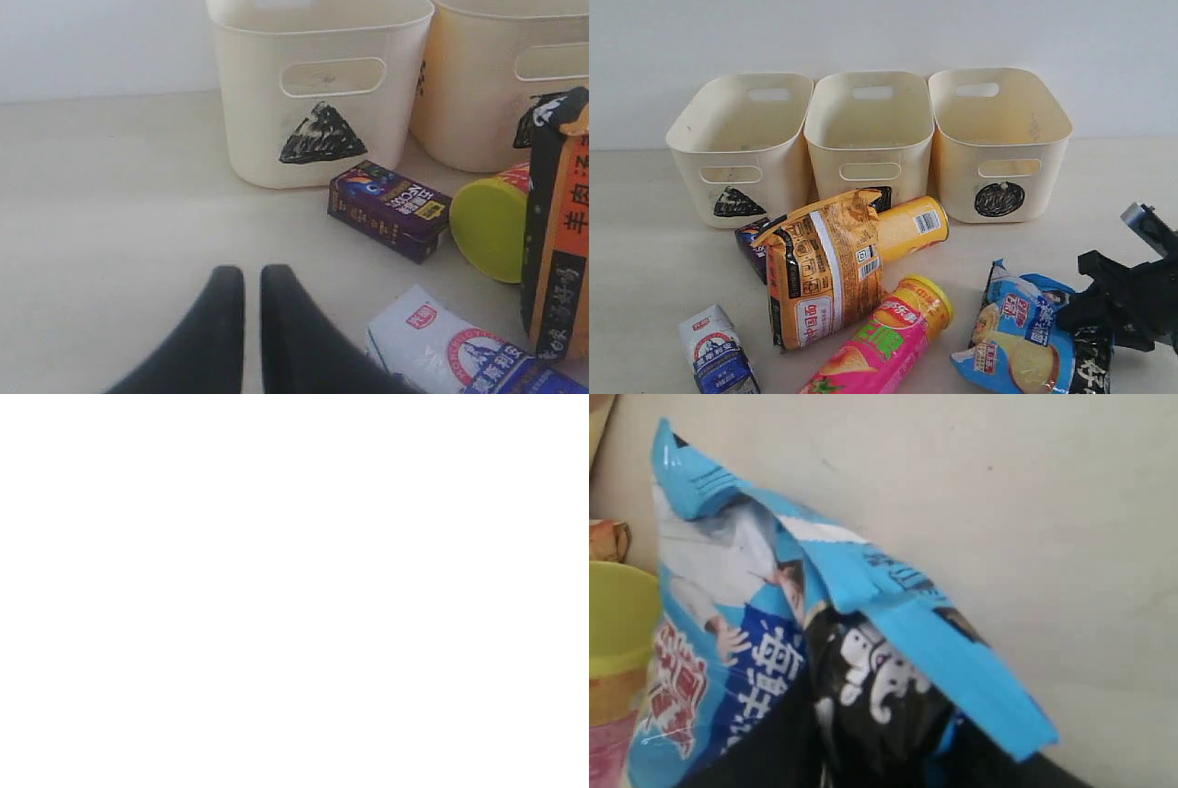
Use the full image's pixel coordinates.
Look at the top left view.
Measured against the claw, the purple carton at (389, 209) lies right.
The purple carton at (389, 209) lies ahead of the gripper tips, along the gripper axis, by 10.5 in.
